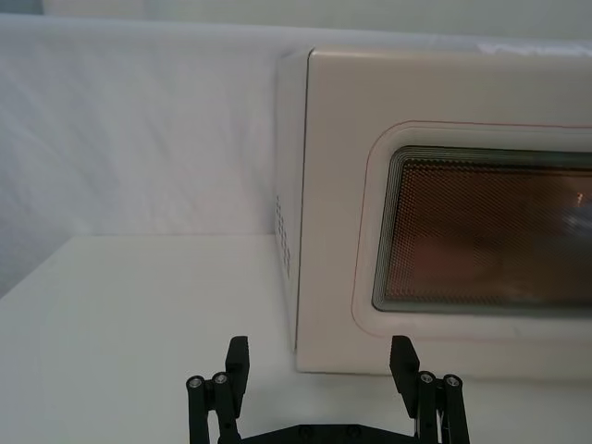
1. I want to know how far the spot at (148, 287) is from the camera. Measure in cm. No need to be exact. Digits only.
42
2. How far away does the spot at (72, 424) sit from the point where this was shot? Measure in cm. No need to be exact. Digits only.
26
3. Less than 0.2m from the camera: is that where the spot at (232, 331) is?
no
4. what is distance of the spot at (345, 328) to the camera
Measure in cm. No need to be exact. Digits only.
28
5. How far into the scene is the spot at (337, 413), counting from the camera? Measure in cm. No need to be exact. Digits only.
27
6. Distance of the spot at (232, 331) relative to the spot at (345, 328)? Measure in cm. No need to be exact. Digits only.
13
